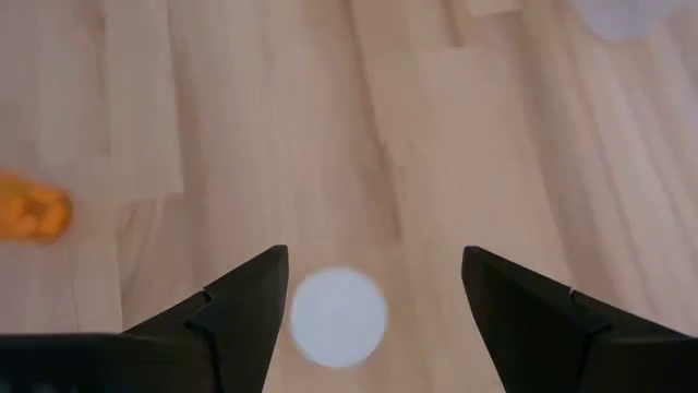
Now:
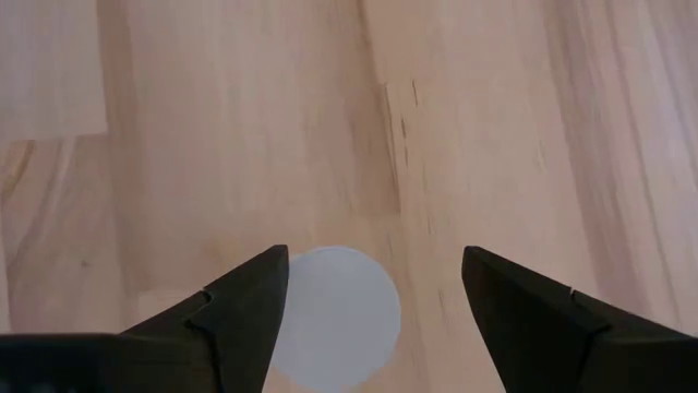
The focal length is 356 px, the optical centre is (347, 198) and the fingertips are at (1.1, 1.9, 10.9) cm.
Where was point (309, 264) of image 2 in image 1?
[324, 283]
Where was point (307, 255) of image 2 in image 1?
[322, 277]
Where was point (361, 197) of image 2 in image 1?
[369, 232]
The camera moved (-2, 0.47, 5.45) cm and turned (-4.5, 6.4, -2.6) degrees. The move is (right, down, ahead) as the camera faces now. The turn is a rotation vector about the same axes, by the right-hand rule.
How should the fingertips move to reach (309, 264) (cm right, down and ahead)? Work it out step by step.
Match in image 1: (324, 283)
Lens distortion: small
Corrected for the turn = (324, 283) rotated by (4.5, -6.4, 2.6) degrees = (281, 253)
Parallax in x = 281 - 309 = -28 px
Pixels from centre = 281 - 347 = -66 px
Depth = (focal length * move right - pixels from centre * move ahead) / parallax = (356 * (-2) - (-66) * 5.45) / (-28) = (-712 - (-359.7)) / (-28) = -352.3 / (-28) = 12.6 cm
Right of the camera = (x - centre x) * depth / focal length = (309 - 347) * 12.6 / 356 = -1.3 cm
Down from the camera = (y - centre y) * depth / focal length = (264 - 198) * 12.6 / 356 = 2.3 cm
Offset = (right, down, depth) - fingertips = (-1.3, 2.3, 12.6) - (1.1, 1.9, 10.9) = (-2.4, 0.4, 1.7) cm
Is that point where the fingertips would close? maybe
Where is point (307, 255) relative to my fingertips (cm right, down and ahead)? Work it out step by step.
Match in image 1: (322, 277)
Lens distortion: small
Corrected for the turn = (322, 277) rotated by (4.5, -6.4, 2.6) degrees = (279, 247)
Parallax in x = 279 - 307 = -28 px
Pixels from centre = 279 - 347 = -68 px
Depth = (focal length * move right - pixels from centre * move ahead) / parallax = (356 * (-2) - (-68) * 5.45) / (-28) = (-712 - (-370.6)) / (-28) = -341.4 / (-28) = 12.2 cm
Right of the camera = (x - centre x) * depth / focal length = (307 - 347) * 12.2 / 356 = -1.4 cm
Down from the camera = (y - centre y) * depth / focal length = (255 - 198) * 12.2 / 356 = 2.0 cm
Offset = (right, down, depth) - fingertips = (-1.4, 2.0, 12.2) - (1.1, 1.9, 10.9) = (-2.5, 0.1, 1.3) cm
Is that point where the fingertips would close? maybe
